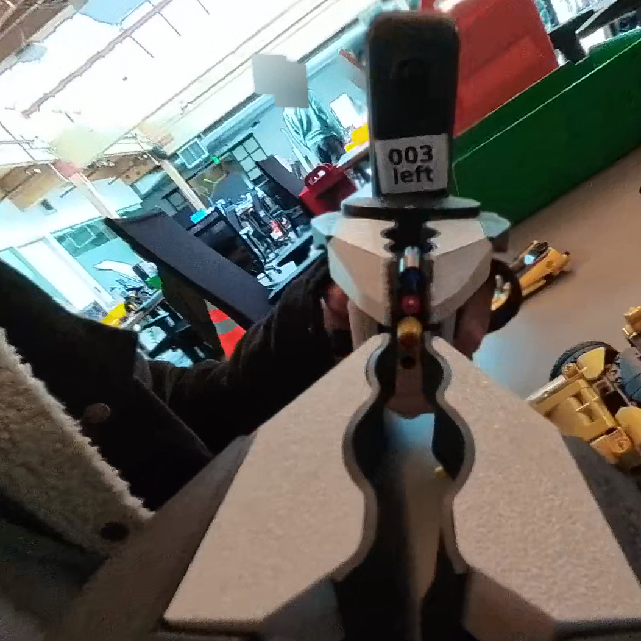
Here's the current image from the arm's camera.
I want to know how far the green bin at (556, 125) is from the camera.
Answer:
~21.5 inches
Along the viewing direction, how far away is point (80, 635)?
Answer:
~2.5 inches
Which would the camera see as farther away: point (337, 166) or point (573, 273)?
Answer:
Point (337, 166)
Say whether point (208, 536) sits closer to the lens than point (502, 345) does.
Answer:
Yep
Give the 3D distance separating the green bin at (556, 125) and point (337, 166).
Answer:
~105.9 inches
